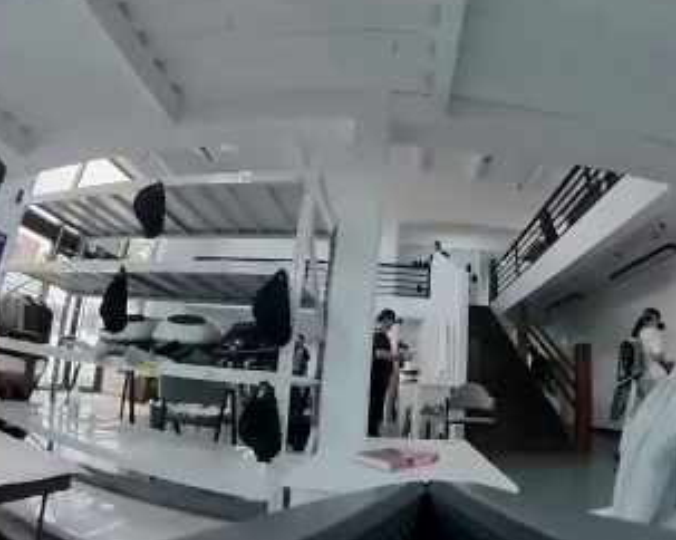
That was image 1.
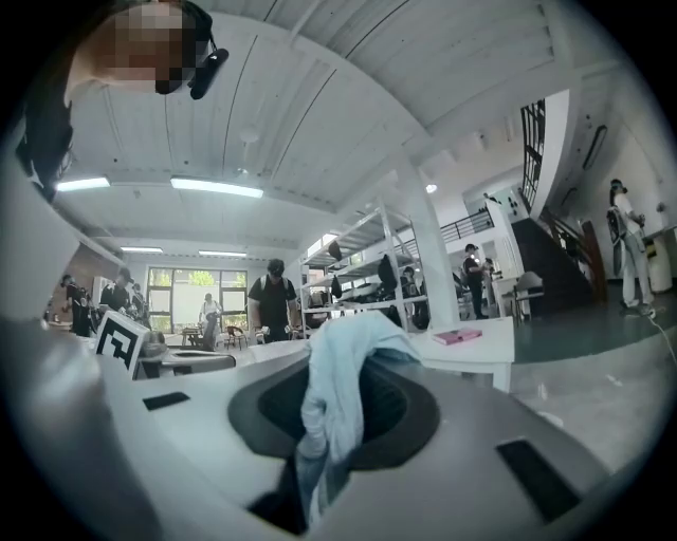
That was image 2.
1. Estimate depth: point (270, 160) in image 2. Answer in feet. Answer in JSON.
{"answer_ft": 5.6}
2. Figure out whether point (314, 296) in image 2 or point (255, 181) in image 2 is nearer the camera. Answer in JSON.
{"answer": "point (255, 181) in image 2"}
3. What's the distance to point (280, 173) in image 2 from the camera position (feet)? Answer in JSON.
{"answer_ft": 6.5}
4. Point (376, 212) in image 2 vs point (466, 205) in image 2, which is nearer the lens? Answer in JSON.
{"answer": "point (376, 212) in image 2"}
